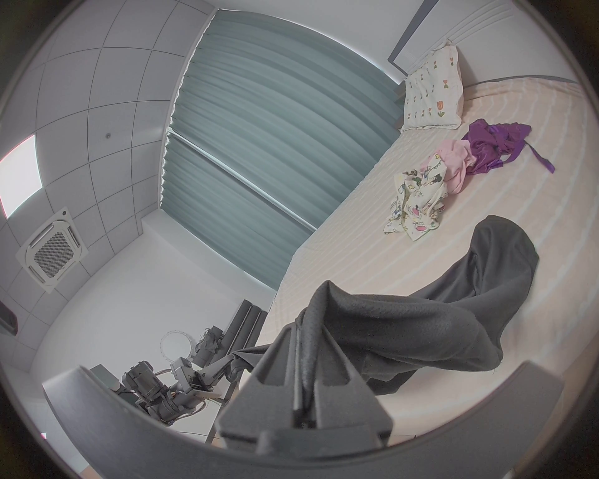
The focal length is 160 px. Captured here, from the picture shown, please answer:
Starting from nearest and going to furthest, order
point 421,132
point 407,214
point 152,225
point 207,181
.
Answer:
point 407,214 < point 421,132 < point 207,181 < point 152,225

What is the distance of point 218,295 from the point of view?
8.036ft

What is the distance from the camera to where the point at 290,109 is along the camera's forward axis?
133.5 centimetres

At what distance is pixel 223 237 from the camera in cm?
252.8

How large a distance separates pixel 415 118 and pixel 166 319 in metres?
3.574

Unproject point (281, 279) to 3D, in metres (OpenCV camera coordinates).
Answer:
(-0.311, 0.701, 2.785)

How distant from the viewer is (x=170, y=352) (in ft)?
5.389

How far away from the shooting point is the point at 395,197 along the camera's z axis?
24.76 inches

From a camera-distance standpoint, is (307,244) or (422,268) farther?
(307,244)

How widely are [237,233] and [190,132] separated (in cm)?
159.3

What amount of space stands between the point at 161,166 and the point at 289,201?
89.25 inches

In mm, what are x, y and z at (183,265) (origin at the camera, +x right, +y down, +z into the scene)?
(-1959, 429, 2372)

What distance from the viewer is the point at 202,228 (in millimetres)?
2545

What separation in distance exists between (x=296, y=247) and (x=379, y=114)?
185.8 cm

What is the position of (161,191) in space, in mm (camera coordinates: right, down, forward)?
(-2523, -878, 2332)

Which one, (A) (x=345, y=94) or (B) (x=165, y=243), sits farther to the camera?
(B) (x=165, y=243)

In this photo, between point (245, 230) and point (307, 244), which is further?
point (245, 230)

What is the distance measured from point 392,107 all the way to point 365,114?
0.926 ft

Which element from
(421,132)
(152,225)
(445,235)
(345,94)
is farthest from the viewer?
(152,225)

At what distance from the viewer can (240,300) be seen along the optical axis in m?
2.578

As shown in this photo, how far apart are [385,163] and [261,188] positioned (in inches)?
55.22

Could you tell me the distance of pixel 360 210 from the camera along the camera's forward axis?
94.2cm

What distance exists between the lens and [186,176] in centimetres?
202.5
